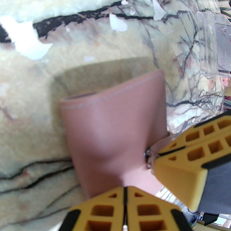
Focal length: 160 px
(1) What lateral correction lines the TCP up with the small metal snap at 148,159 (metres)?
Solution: It's 0.022 metres right.
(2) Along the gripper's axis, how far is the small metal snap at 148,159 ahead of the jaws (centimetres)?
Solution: Looks like 1.7 centimetres.
